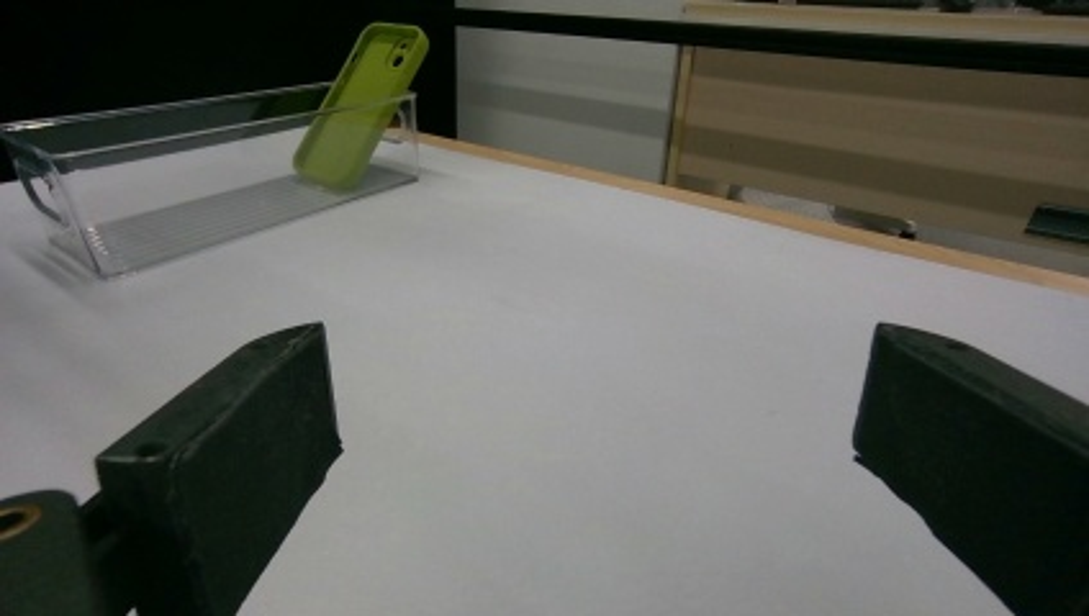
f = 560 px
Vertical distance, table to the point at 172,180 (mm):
50
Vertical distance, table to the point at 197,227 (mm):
16
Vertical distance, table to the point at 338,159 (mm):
37
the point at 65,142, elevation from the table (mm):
64
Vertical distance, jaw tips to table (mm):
97
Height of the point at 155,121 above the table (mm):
68
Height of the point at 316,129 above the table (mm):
62
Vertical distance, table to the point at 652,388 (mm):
0
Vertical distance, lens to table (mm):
159
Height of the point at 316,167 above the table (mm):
34
